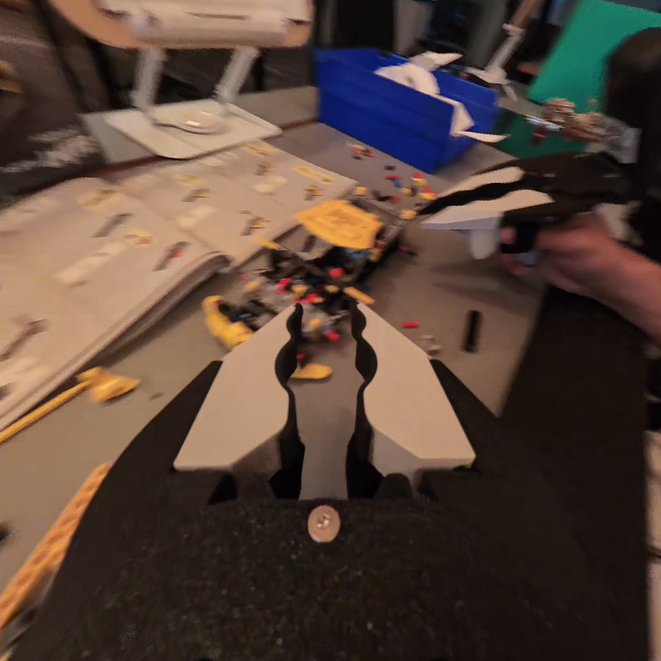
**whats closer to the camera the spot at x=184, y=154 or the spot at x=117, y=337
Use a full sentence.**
In this photo, of the spot at x=184, y=154 and the spot at x=117, y=337, the one closer to the camera is the spot at x=117, y=337.

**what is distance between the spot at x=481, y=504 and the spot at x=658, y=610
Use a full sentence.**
The spot at x=481, y=504 and the spot at x=658, y=610 sit about 23.6 centimetres from each other.

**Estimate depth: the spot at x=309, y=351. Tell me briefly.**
The depth of the spot at x=309, y=351 is 23.7 centimetres.

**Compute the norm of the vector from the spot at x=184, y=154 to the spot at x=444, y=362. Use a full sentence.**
The vector from the spot at x=184, y=154 to the spot at x=444, y=362 has a length of 44.2 centimetres.

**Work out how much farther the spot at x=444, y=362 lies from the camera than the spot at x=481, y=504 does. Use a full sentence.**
The range offset of the spot at x=444, y=362 beyond the spot at x=481, y=504 is 19.6 centimetres.

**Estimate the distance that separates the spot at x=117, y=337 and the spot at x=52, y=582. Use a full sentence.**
The spot at x=117, y=337 and the spot at x=52, y=582 are 13.9 centimetres apart.

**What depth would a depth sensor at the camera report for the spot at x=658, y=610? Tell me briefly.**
The spot at x=658, y=610 is at a depth of 16.5 centimetres.

